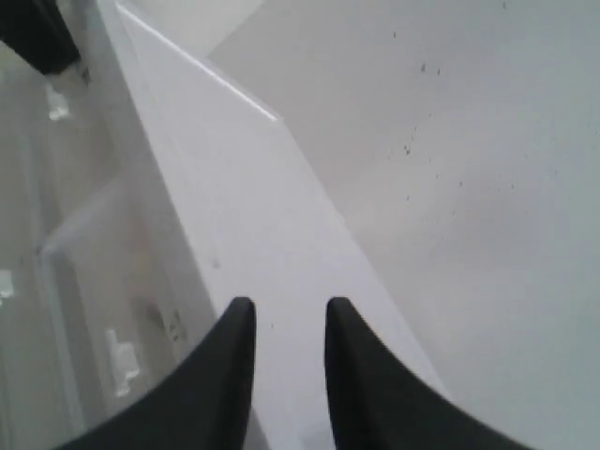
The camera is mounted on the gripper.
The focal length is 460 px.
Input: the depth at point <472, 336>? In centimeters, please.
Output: 54.1 cm
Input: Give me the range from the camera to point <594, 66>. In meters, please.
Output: 0.569 m
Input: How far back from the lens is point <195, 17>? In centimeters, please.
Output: 92.8 cm
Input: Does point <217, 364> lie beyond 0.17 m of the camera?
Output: no
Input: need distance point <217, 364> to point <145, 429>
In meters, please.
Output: 0.021 m
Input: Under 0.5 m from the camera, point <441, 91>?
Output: no
